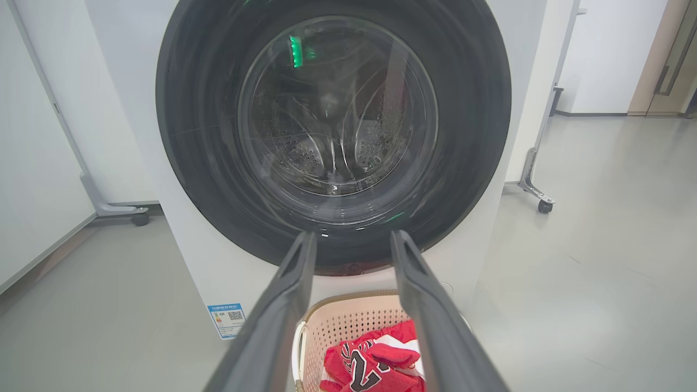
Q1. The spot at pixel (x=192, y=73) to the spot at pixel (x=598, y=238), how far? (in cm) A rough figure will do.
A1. Looks like 120 cm.

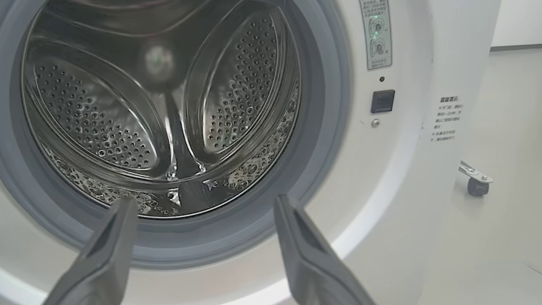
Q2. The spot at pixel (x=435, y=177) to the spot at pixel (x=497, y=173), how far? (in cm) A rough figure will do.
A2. Looks like 95 cm.

